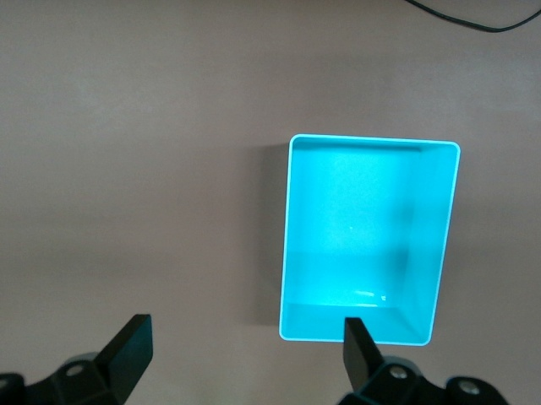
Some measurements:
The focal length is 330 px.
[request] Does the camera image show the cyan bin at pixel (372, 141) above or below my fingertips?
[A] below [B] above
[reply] B
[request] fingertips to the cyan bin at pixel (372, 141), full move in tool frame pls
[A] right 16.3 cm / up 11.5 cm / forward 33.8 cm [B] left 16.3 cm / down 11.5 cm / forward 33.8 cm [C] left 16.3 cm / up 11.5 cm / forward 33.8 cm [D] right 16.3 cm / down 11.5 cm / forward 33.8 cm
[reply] A
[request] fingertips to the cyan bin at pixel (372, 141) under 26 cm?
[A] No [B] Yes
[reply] A
